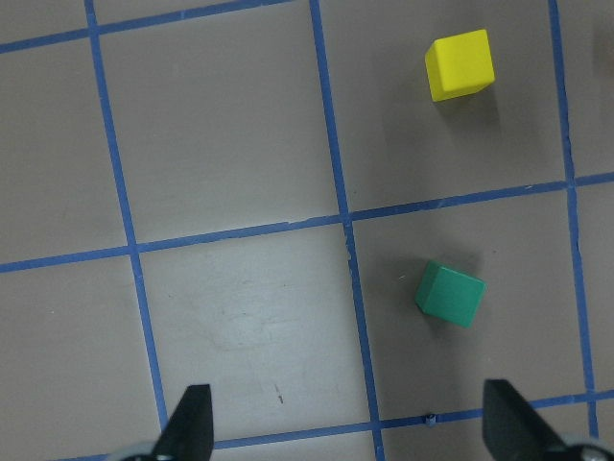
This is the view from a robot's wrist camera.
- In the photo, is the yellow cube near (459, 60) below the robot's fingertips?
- no
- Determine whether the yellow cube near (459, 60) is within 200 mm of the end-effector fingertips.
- no
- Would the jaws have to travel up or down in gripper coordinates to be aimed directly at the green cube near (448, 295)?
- down
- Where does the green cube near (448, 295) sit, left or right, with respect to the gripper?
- right
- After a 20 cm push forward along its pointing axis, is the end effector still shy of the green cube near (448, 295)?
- yes
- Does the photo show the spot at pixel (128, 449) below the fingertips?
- yes
